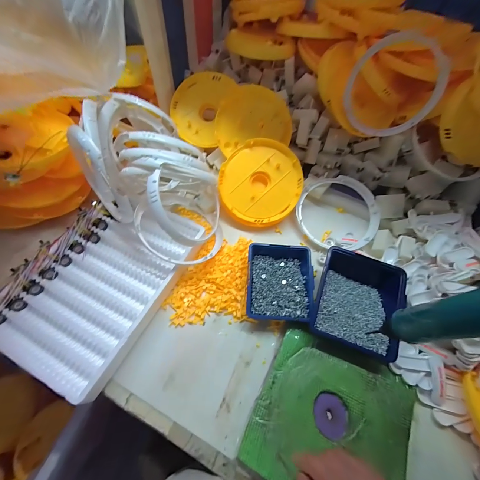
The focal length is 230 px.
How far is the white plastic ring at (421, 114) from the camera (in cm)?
49.0
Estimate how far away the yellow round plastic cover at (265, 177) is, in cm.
51.8
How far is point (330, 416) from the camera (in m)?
0.353
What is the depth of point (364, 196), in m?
0.517
